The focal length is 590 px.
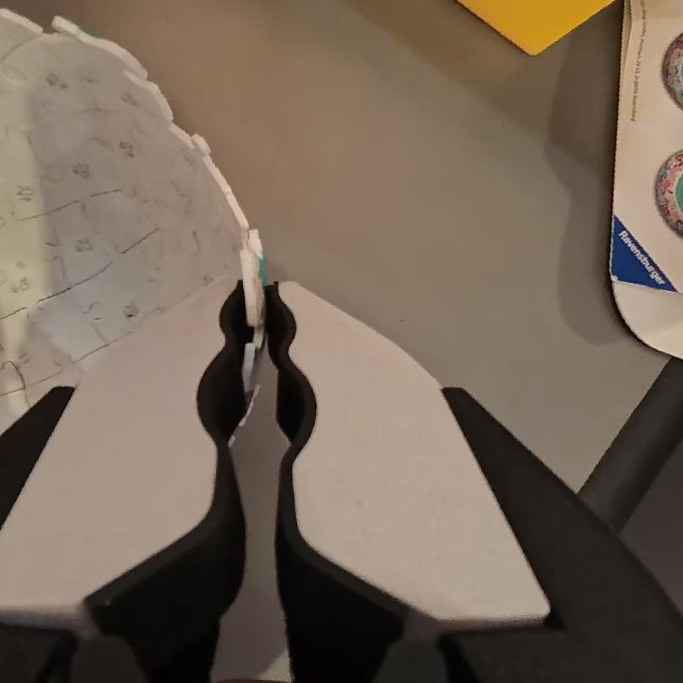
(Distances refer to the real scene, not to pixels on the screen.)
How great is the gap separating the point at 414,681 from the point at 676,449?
0.828ft

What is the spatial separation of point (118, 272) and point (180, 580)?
0.407ft

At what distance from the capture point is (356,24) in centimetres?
24.5

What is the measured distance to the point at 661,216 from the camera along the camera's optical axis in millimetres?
277

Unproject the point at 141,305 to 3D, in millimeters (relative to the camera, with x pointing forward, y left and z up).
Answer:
(175, 63, 11)

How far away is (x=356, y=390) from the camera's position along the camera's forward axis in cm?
9.5

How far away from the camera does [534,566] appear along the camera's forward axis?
0.236 ft

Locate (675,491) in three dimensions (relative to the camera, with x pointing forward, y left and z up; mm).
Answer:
(271, -136, -63)

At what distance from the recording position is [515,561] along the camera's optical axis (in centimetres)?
7.2

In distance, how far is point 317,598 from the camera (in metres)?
0.071

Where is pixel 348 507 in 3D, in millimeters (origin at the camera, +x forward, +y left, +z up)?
(76, 0, -21)

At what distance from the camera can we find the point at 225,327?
10.6 cm

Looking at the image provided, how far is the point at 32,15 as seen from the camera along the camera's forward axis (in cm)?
20.0

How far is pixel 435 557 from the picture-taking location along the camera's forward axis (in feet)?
0.234
